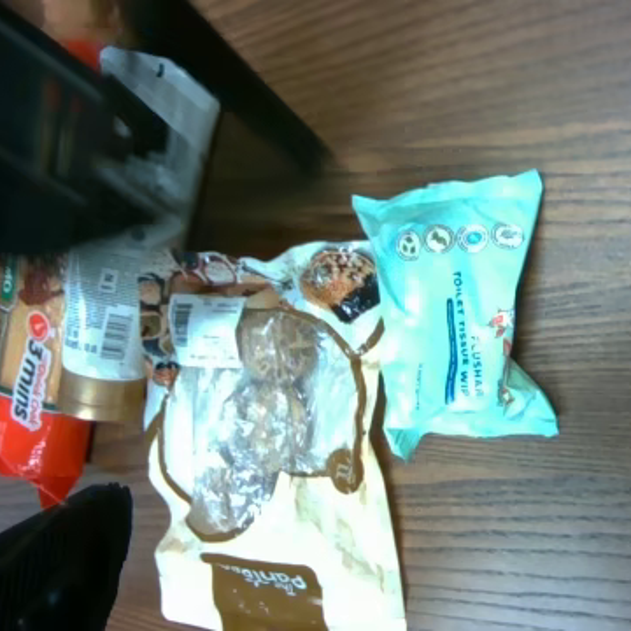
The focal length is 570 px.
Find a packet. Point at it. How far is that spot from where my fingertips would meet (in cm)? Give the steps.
Where the fingertips would meet: pixel (398, 521), depth ≈ 9.5 cm
Packet: pixel (449, 233), depth ≈ 25.5 cm
Ahead = object depth - fingertip depth = 25.5 - 9.5 = 16.0 cm
Right of the fingertips ≈ 2.3 cm
Down from the fingertips ≈ -7.0 cm
Distance = √(ahead² + right² + down²) = √(16.0² + 2.3² + (-7.0)²) = 17.6 cm
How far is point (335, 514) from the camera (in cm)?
30.2
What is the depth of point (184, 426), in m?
0.326
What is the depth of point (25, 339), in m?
0.363
